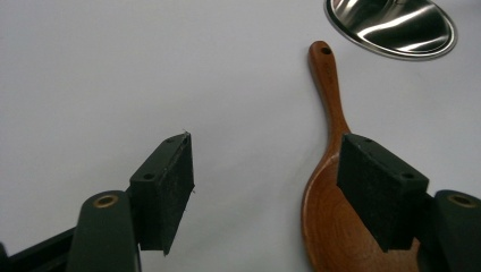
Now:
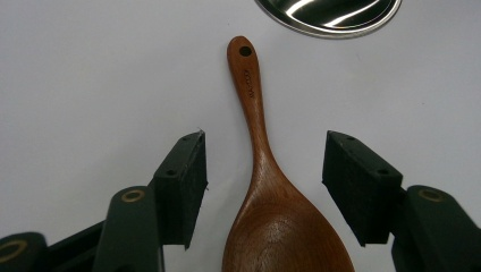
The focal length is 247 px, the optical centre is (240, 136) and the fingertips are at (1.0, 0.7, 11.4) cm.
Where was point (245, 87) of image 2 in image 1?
[326, 76]
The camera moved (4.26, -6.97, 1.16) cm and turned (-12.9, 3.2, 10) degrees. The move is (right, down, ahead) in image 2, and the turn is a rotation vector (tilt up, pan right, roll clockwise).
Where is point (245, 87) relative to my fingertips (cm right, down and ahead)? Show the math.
In image 1: (326, 76)
Lens distortion: small
Corrected for the turn = (326, 76) rotated by (12.9, -3.2, -10) degrees = (300, 0)
Parallax in y = 0 - 87 = -87 px
Pixels from centre = 0 - 136 = -136 px
Depth = (focal length * move down - pixels from centre * move ahead) / parallax = (247 * (-6.97) - (-136) * 1.16) / (-87) = (-1721.59 - (-157.76)) / (-87) = -1563.83 / (-87) = 18.0 cm
Right of the camera = (x - centre x) * depth / focal length = (245 - 240) * 18.0 / 247 = 0.4 cm
Down from the camera = (y - centre y) * depth / focal length = (87 - 136) * 18.0 / 247 = -3.6 cm
From the fingertips = (right, down, depth) - fingertips = (0.4, -3.6, 18.0) - (1.0, 0.7, 11.4) = (-0.6, -4.3, 6.6) cm
Would closing now pinch that exact spot? no
